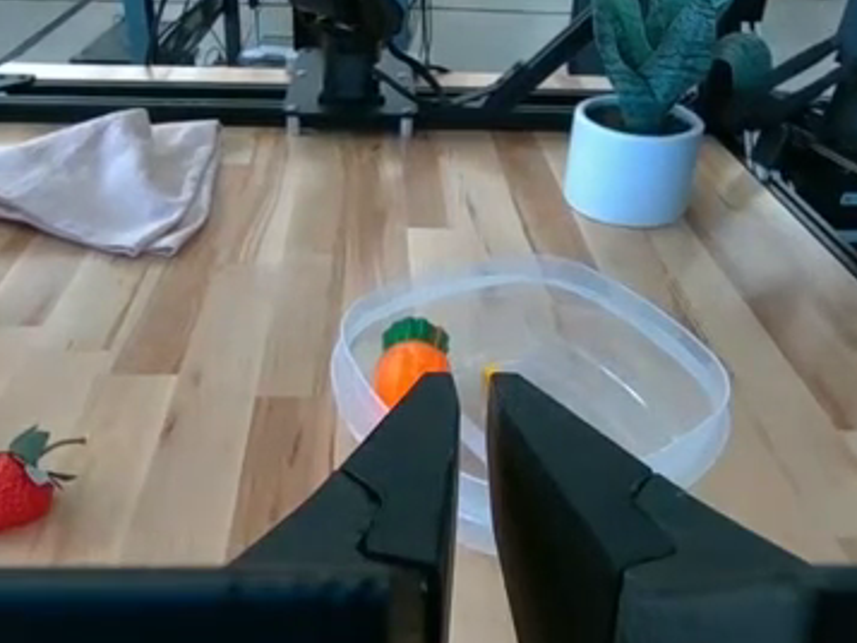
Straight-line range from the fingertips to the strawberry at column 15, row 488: 11.4 inches.
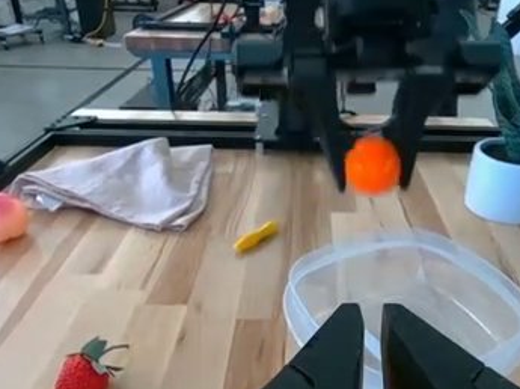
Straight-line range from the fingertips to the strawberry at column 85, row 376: 11.4 inches.
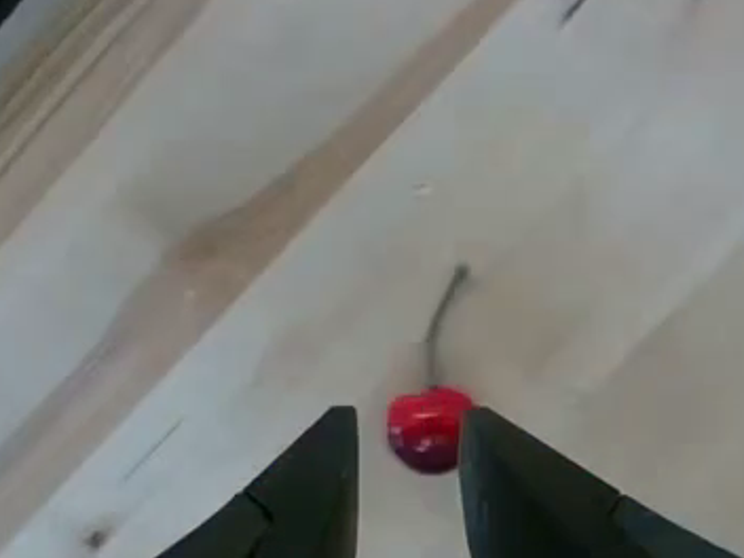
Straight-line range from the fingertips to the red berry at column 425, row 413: 2.9 inches.
